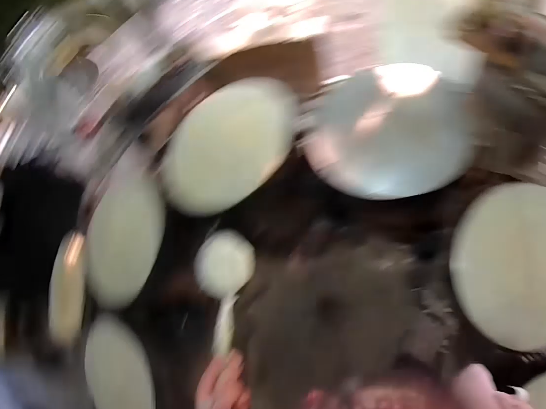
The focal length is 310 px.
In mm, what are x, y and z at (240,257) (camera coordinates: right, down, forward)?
(-52, 79, 469)

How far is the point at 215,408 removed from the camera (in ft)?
1.061

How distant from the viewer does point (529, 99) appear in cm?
52.8

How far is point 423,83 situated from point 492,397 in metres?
0.707

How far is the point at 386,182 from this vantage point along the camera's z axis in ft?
2.016

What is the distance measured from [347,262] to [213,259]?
0.944 metres

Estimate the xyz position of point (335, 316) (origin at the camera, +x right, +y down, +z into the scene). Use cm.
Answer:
(27.7, 52.0, 133.2)

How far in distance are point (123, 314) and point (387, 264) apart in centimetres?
108.1

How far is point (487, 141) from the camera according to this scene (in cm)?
62.7

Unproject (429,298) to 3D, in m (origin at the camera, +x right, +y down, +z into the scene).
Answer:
(0.673, 0.412, 1.160)

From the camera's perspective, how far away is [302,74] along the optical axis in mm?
1401

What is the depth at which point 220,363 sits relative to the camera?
362mm

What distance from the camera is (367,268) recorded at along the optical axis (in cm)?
128.2

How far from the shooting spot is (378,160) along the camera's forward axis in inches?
24.50

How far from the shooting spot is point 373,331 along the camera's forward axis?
1.253 m
